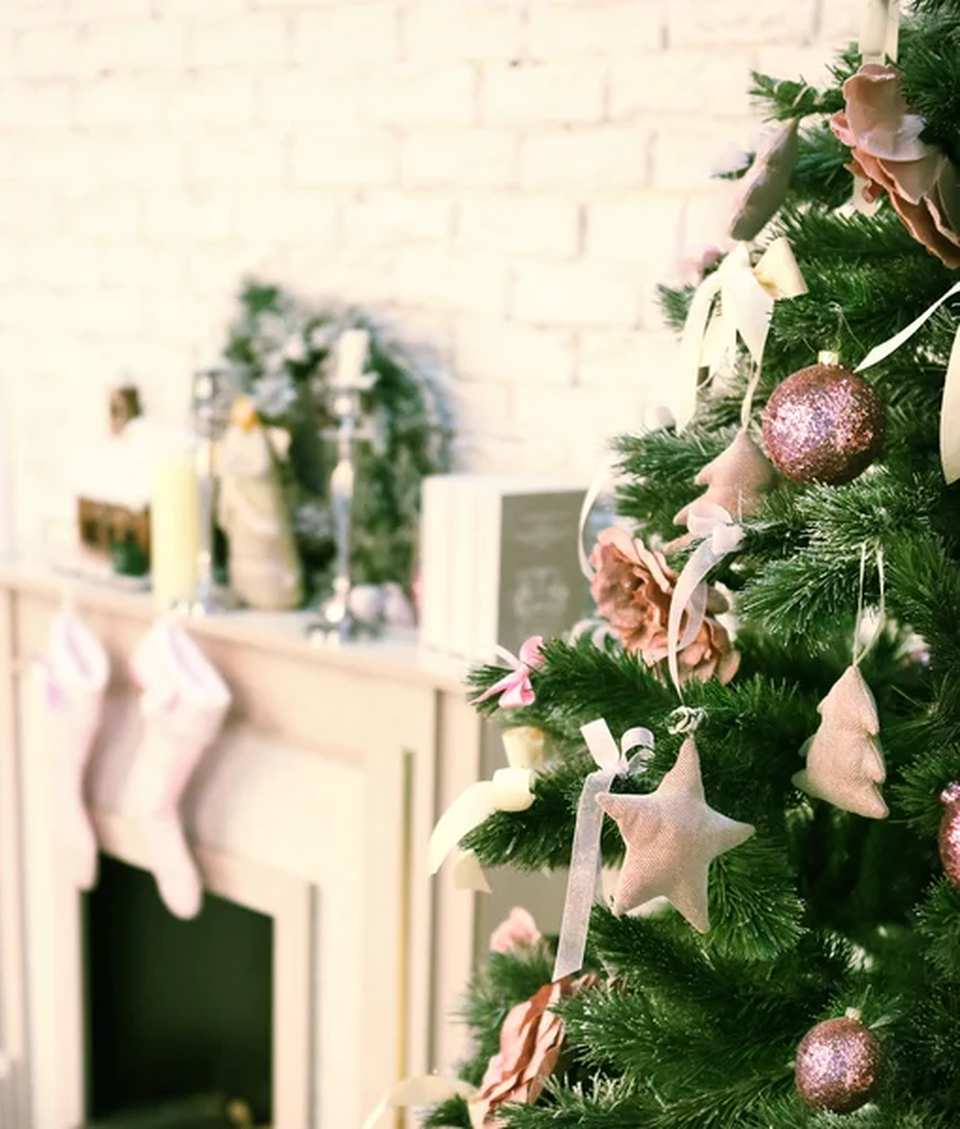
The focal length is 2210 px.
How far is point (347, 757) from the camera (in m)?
2.24
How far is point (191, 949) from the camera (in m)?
2.49
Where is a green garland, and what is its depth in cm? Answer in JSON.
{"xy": [304, 409], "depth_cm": 237.4}
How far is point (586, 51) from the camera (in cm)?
220.0
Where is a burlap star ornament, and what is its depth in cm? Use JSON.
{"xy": [671, 842], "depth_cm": 137.2}
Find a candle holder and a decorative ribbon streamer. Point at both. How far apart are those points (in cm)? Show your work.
Candle holder: at (341, 488), depth ≈ 223.7 cm
Decorative ribbon streamer: at (592, 836), depth ≈ 140.5 cm
Gap across the image ≈ 32.8 cm
Depth gap = 223.7 - 140.5 = 83.2 cm
Total distance = √(gap across the image² + depth gap²) = √(32.8² + 83.2²) = 89.4 cm
